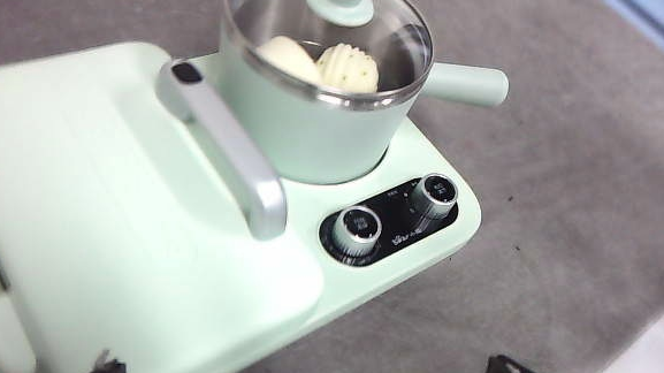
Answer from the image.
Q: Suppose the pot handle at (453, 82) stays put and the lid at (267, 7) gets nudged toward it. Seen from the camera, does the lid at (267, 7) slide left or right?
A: right
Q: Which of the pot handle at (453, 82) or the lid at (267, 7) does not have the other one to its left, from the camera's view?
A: the lid
